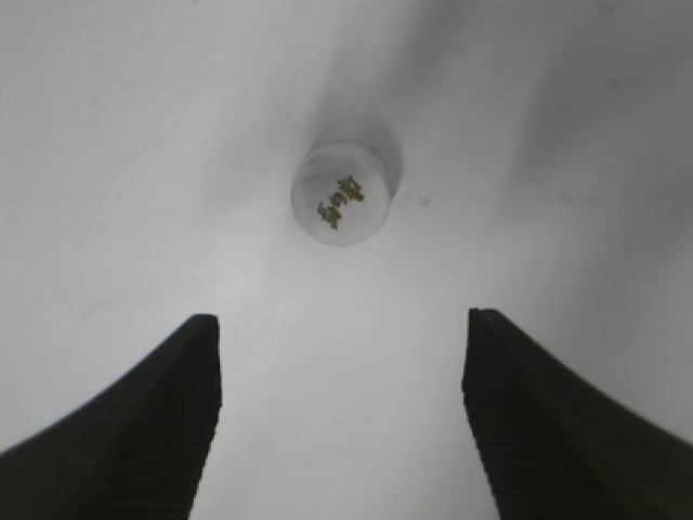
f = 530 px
What's the distance to the small white cap @ (340,192) from the camera position?
~141mm.

I'm trying to tell which is farther from the camera, point (126,324) or point (482,373).
Point (126,324).

Work out how far point (119,122) is from the camera's viewpoint.
~155mm.

Less than 200mm between the lens and point (423,52)? True or false?
True.

Distance of point (280,36) from the lens?
~141mm.

Give the depth of point (55,378) relative to the camera.
~193mm.

